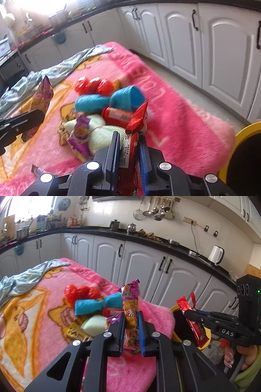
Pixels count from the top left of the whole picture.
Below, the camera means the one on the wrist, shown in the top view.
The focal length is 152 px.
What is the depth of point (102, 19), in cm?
160.1
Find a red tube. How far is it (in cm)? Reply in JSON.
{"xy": [117, 114], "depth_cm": 30.2}
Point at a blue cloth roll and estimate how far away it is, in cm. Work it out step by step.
Pixel: (113, 100)
Endpoints: (117, 109), (137, 88)
Apparent size = √((137 − 117)² + (109 − 88)²) = 29 px
Physical size ≈ 6.1 cm
Distance from the camera = focal length × physical size / apparent size = 152 × 6.1 / 29 = 32.0 cm
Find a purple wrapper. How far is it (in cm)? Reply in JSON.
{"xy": [79, 137], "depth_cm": 23.9}
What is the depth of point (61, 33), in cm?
144.8
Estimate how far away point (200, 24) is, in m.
0.694
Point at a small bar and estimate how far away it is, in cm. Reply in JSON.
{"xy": [37, 170], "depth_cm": 25.8}
